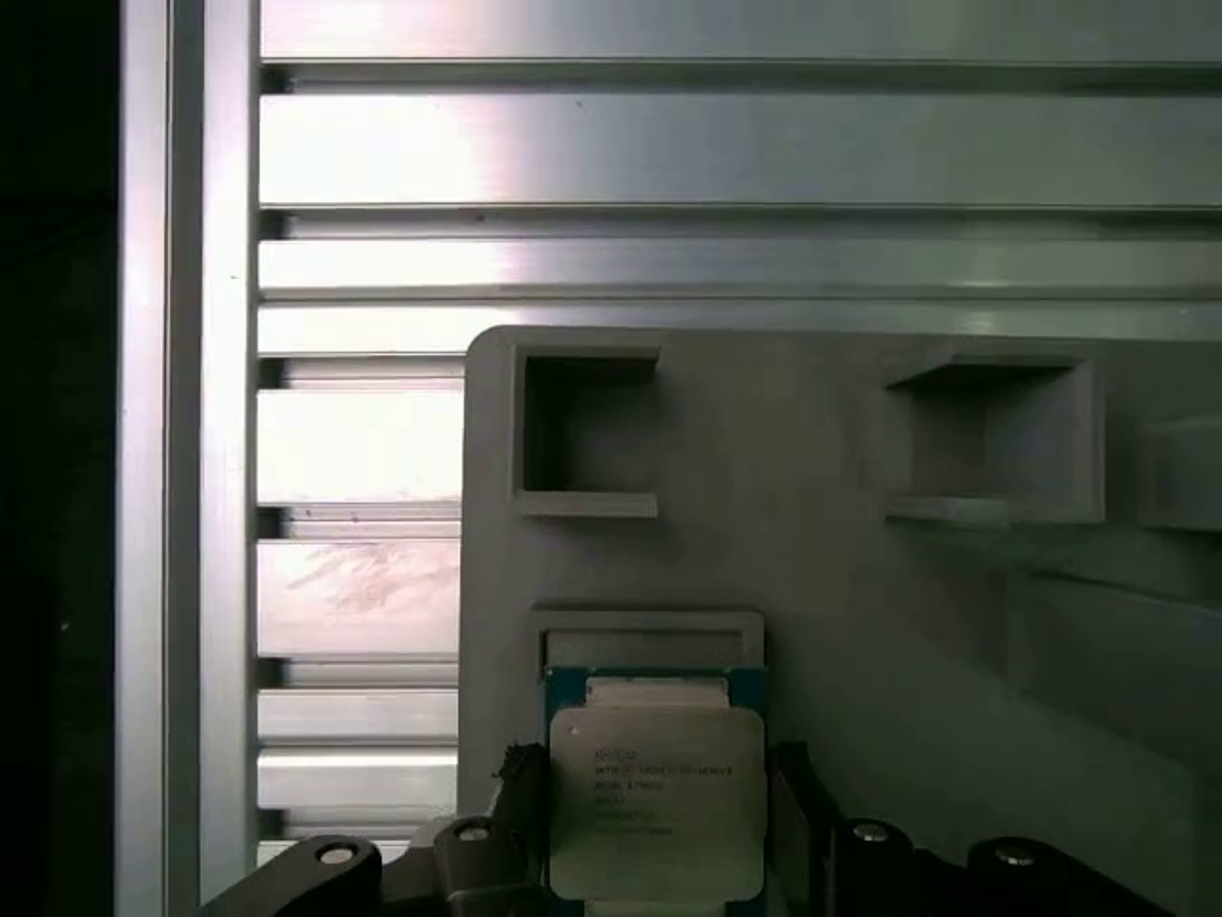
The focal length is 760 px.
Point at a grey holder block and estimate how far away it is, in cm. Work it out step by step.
Location: (995, 444)
Opposite edges: (892, 434), (1102, 434)
Apparent size = 1102 - 892 = 210 px
Actual size ≈ 4.9 cm
Distance = focal length × actual size / apparent size = 760 × 4.9 / 210 = 17.7 cm
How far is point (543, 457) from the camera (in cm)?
18.0
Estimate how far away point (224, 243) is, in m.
0.200
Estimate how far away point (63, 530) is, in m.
1.012
